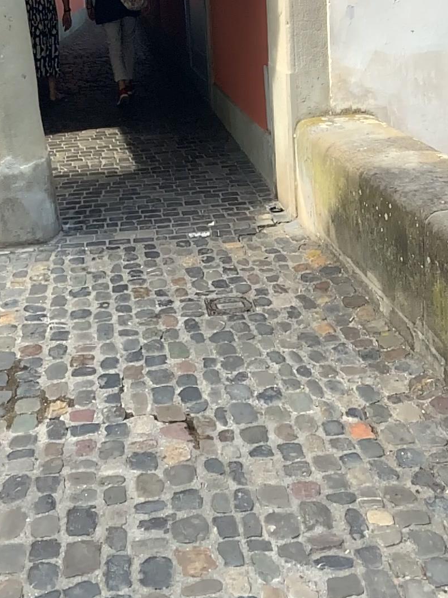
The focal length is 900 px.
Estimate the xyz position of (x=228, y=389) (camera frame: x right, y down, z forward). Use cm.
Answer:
(2, 31, 318)

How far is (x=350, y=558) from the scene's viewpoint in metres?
2.35

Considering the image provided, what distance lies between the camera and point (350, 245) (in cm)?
389

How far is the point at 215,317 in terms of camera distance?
147 inches

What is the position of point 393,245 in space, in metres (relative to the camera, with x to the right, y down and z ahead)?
(0.64, -0.20, 3.41)

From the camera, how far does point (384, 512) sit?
2519mm

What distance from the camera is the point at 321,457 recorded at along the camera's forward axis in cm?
278

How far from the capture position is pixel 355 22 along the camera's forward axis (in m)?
4.45

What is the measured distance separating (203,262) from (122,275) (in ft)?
1.27

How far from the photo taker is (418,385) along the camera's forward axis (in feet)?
10.3

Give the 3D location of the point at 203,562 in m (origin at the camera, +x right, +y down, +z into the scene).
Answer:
(-0.05, 0.66, 2.36)

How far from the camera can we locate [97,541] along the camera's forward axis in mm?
2450

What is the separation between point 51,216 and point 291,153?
1.32 m

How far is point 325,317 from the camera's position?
145 inches
